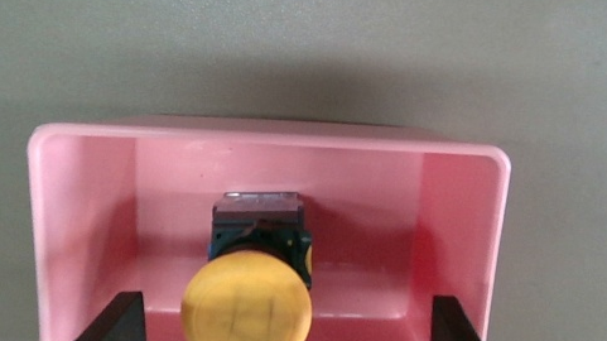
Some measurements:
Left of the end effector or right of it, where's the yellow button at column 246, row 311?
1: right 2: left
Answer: 2: left
